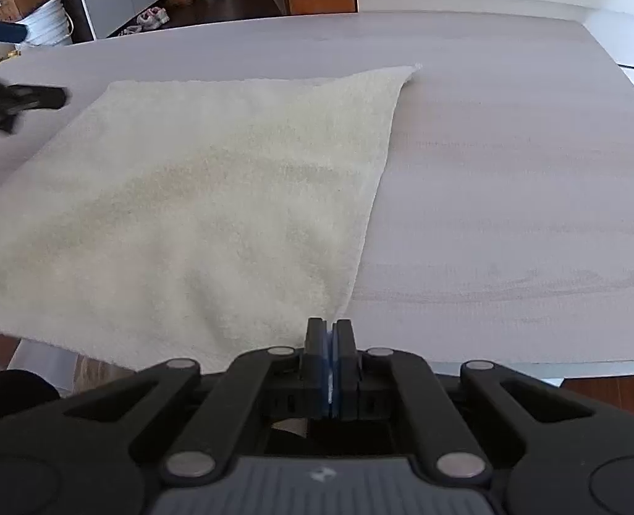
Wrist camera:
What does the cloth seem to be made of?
It seems to be made of a soft, fuzzy fabric such as terry cloth.

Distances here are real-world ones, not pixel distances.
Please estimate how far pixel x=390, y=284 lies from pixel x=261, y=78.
22.9 centimetres.

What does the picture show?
It shows a black robot gripper at the edge of a pale table with a cream cloth laid on it.

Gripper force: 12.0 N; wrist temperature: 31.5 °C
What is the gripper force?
The gripper force is 12.0 N.

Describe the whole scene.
A cream cloth lies spread out on a pale table, with a black gripper in the foreground. Part of another dark device reaches in from the left. Behind the table, some shoes and a white bucket-like container can be seen near the top left.

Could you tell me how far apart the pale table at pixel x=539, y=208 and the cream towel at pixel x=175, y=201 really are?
19.9 centimetres.

